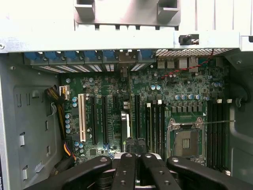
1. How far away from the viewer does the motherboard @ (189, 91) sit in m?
About 0.301 m from the camera.
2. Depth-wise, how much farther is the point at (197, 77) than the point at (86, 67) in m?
It's 0.092 m deeper.
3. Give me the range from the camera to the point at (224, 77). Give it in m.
About 0.306 m from the camera.
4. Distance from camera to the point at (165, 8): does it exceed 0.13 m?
yes
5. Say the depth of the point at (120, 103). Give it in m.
0.294 m.
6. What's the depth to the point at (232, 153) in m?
Roughly 0.309 m.
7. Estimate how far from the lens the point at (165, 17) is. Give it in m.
I'd say 0.297 m.
